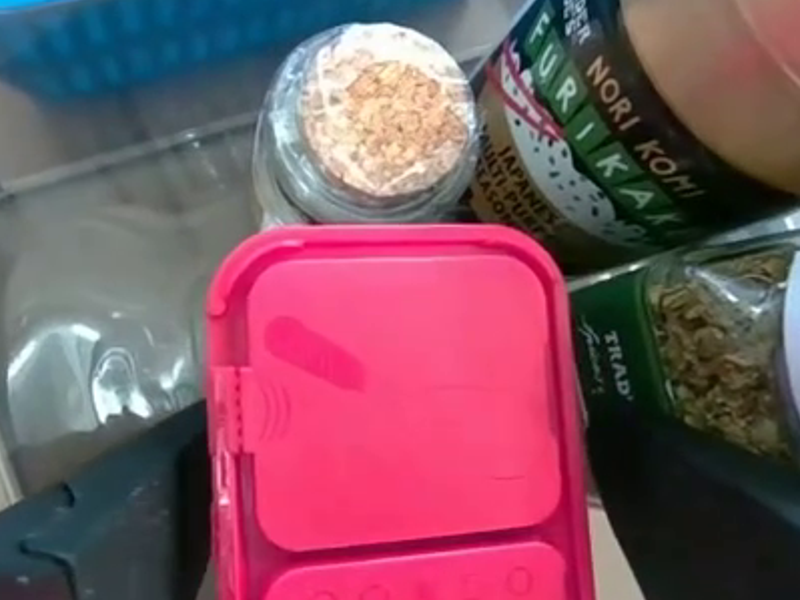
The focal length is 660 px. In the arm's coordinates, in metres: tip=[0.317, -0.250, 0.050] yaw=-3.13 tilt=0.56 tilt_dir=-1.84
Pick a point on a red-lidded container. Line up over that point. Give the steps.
Red-lidded container: pixel (400, 444)
Spot straight below the gripper: (426, 431)
Error right in the picture: about -0.011 m
Error up in the picture: about -0.002 m
Picture right, in the arm's axes = (cos(yaw), sin(yaw)) = (cos(-3.13), sin(-3.13)) = (-1.000, -0.012)
Picture up, in the arm's axes = (-sin(yaw), cos(yaw)) = (0.012, -1.000)
Move = error right * picture right + error up * picture up = -0.011 * (-1.000, -0.012) + (-0.002) * (0.012, -1.000) = (0.011, 0.002) m
New position = tip + move = (0.317, -0.250) + (0.011, 0.002) = (0.328, -0.248) m
Distance to move = sqrt(0.011^2 + 0.002^2) = 0.011 m
Already lined up (within 0.02 m)? 0.011 < 0.02, so yes
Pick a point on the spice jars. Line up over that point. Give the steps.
Spice jars: pixel (786, 344)
Spot straight below the gripper: (426, 431)
Error right in the picture: about 0.033 m
Error up in the picture: about 0.010 m
Picture right, in the arm's axes = (cos(yaw), sin(yaw)) = (cos(-3.13), sin(-3.13)) = (-1.000, -0.012)
Picture up, in the arm's axes = (-sin(yaw), cos(yaw)) = (0.012, -1.000)
Move = error right * picture right + error up * picture up = 0.033 * (-1.000, -0.012) + 0.010 * (0.012, -1.000) = (-0.033, -0.010) m
New position = tip + move = (0.317, -0.250) + (-0.033, -0.010) = (0.284, -0.260) m
Distance to move = sqrt((-0.033)^2 + (-0.010)^2) = 0.034 m
Already lined up (within 0.02 m)? 0.034 >= 0.02, so no
